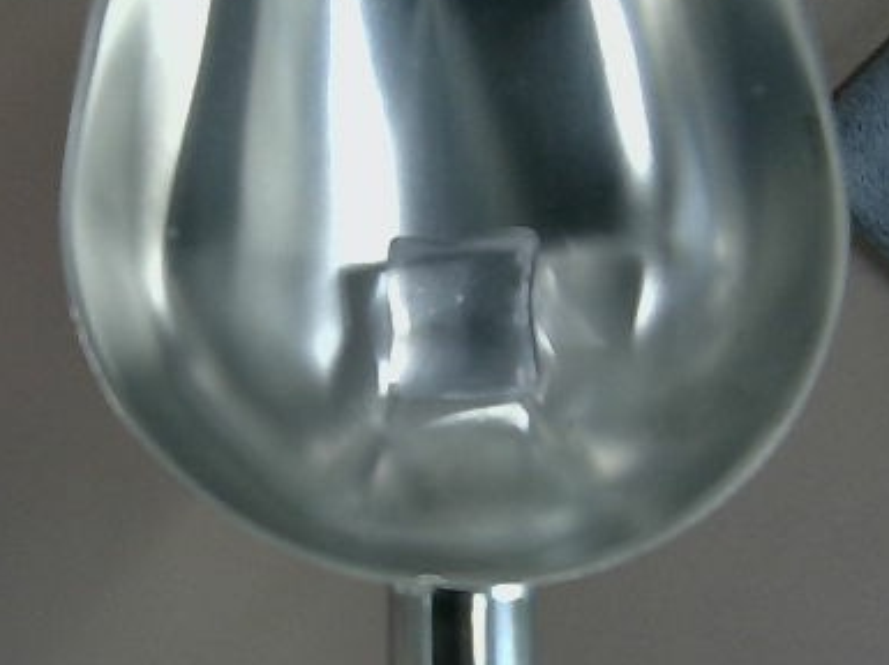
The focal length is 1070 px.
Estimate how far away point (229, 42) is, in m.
0.145
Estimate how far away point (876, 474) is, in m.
0.331
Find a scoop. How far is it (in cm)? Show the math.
Position in the image: (458, 202)
Opposite edges: (118, 408), (797, 408)
Size in the image = 797 − 118 = 679 px
Physical size ≈ 8.7 cm
Distance from the camera = focal length × physical size ÷ size in the image = 1070 × 8.7 ÷ 679 = 13.7 cm
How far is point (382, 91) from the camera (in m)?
0.147
